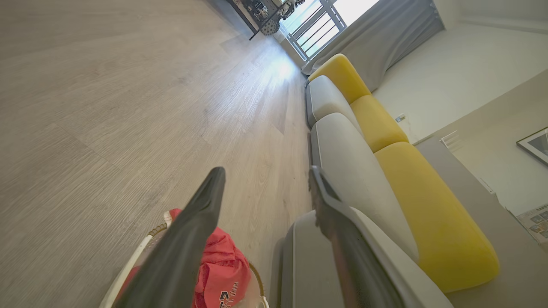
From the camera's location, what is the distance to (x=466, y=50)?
248.0 cm

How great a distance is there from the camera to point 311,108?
2.125 meters

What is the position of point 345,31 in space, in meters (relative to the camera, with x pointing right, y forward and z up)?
(1.145, 3.213, 1.808)

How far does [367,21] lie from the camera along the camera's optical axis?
122.12 inches

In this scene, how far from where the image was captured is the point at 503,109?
183.6 centimetres

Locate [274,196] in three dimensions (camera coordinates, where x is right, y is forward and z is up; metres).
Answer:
(0.011, 0.977, -0.230)

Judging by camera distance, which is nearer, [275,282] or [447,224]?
[275,282]

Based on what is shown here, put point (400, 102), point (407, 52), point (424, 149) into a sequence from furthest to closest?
1. point (407, 52)
2. point (400, 102)
3. point (424, 149)

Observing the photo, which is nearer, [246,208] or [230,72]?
[246,208]

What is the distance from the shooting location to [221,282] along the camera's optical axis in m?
0.398

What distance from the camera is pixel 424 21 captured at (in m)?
2.997

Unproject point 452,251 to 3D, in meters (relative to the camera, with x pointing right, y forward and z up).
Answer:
(0.940, 1.041, -0.546)

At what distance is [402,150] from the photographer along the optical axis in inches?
68.78

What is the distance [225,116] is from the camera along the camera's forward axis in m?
1.039

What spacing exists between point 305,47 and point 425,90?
2.006 m

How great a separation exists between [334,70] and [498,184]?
6.727ft

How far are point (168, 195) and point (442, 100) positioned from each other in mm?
2780

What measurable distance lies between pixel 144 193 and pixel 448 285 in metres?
1.531

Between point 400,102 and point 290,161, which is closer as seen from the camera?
point 290,161

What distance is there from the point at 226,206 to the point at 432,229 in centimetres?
120.8

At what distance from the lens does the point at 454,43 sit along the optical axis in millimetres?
2724

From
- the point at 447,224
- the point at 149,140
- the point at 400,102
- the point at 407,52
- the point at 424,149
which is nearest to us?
the point at 149,140

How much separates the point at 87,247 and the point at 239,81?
3.924 feet
